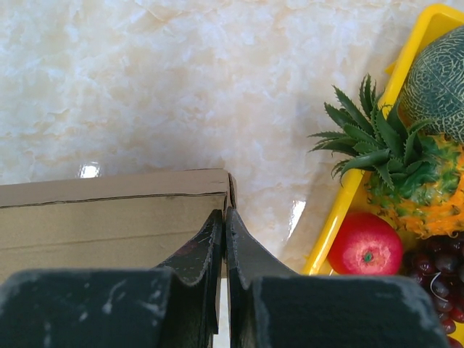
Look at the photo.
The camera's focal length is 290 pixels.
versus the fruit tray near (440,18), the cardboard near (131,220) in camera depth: closer
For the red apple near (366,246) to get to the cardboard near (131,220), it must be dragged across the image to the left.
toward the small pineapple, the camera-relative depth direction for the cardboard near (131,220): farther
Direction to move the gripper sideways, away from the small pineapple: left.
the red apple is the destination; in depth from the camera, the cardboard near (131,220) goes farther
